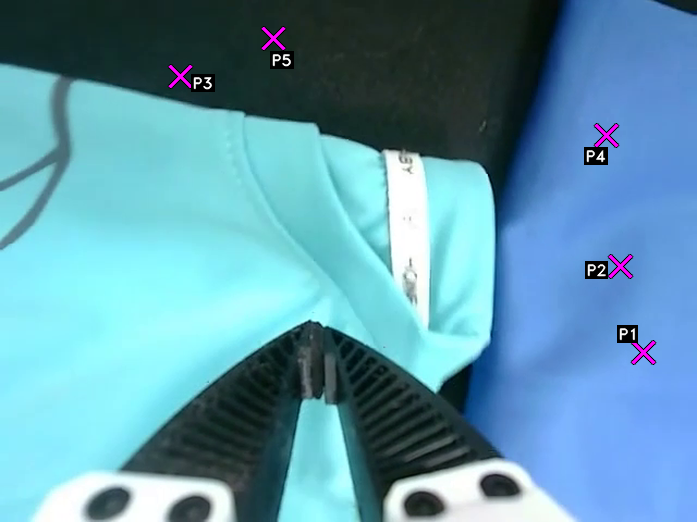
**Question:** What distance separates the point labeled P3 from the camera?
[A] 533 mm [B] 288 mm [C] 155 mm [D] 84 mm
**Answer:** [C] 155 mm

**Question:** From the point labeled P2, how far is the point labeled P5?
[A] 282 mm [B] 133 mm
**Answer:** [B] 133 mm

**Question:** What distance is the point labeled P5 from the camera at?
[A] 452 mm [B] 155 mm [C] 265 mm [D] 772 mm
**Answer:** [B] 155 mm

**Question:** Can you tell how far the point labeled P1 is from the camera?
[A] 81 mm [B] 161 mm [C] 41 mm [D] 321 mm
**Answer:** [B] 161 mm

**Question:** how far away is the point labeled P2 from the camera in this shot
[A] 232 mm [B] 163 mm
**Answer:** [B] 163 mm

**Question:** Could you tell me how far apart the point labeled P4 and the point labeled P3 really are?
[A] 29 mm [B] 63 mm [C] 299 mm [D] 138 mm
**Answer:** [D] 138 mm

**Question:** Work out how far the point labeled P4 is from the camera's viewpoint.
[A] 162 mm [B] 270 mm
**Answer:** [A] 162 mm

